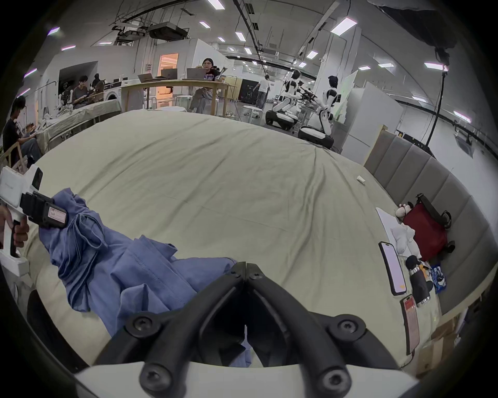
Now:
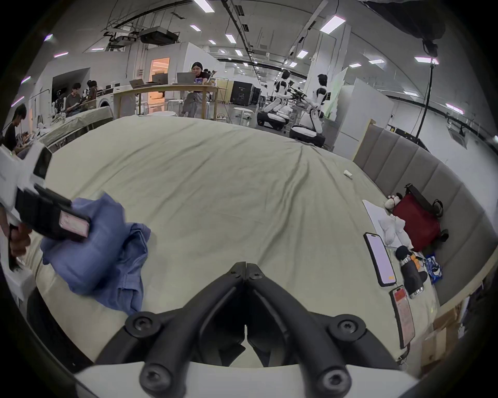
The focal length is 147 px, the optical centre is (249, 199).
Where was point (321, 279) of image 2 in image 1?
[343, 288]
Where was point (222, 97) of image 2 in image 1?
[230, 94]
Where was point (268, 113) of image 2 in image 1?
[277, 112]
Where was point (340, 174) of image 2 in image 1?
[354, 180]
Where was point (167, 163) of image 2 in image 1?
[181, 161]
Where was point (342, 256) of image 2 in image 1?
[361, 265]
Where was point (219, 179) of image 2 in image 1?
[238, 181]
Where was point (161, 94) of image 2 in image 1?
[169, 89]
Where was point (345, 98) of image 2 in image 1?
[355, 101]
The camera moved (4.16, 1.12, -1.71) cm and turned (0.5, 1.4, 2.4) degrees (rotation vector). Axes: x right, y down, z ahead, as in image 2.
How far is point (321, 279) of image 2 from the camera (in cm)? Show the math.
Match in image 1: (343, 288)
Lens distortion: too large to triangulate
Depth by eye ≈ 21.2 cm
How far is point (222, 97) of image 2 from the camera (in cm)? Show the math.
Match in image 1: (230, 94)
Lens distortion: too large to triangulate
Depth by eye ≈ 611.6 cm
